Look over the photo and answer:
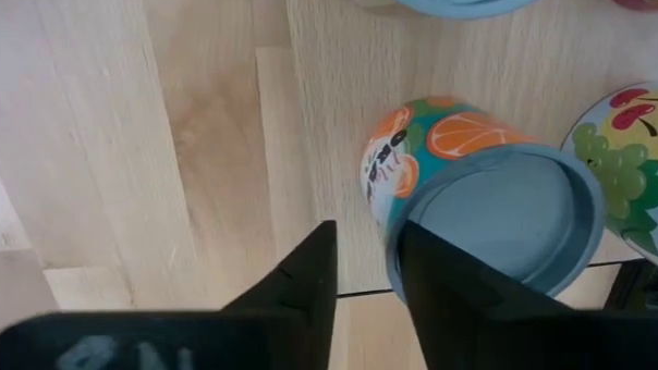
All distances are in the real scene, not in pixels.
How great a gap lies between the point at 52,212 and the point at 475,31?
8.74 inches

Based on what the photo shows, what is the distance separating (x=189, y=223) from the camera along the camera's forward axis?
0.198m

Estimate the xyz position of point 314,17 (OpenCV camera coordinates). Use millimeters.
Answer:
(-5, -57, 120)

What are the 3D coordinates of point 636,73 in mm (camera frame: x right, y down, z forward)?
(121, -44, 137)

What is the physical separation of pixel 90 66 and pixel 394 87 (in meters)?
0.138

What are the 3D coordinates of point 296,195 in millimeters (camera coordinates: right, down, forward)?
(-18, 6, 196)

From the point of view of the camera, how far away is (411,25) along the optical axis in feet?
0.400

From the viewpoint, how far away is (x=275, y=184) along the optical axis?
19.2 cm

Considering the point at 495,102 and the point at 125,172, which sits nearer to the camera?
the point at 495,102

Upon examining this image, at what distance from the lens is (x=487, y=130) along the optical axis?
0.101m

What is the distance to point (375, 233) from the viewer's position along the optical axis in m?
0.157

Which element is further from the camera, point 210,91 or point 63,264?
point 63,264

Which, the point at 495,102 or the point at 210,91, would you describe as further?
the point at 210,91

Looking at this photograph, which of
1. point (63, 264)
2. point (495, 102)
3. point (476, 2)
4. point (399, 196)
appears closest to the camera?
point (476, 2)

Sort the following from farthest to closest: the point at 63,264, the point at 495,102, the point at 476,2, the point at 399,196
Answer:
1. the point at 63,264
2. the point at 495,102
3. the point at 399,196
4. the point at 476,2

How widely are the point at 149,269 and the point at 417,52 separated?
0.188 meters

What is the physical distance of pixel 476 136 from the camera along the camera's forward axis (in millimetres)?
98

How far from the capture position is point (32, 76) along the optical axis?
0.160 m

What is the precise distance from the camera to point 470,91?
134mm

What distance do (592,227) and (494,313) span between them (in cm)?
7.0

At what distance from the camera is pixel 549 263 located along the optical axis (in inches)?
4.48

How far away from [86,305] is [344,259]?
0.170 metres
